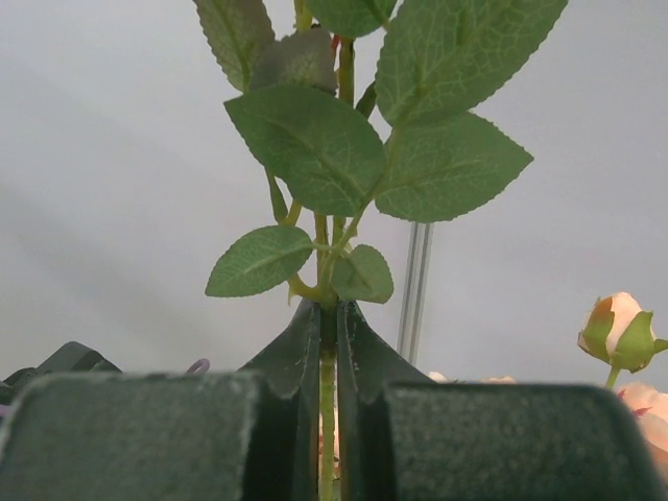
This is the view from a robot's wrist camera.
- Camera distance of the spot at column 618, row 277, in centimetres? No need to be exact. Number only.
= 48
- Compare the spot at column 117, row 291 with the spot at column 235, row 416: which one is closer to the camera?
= spot at column 235, row 416
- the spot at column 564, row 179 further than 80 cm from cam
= No.
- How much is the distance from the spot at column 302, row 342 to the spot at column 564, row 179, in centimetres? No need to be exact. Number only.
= 56
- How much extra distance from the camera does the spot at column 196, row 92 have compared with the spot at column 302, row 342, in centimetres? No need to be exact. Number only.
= 45
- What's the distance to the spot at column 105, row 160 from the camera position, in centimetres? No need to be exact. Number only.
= 52
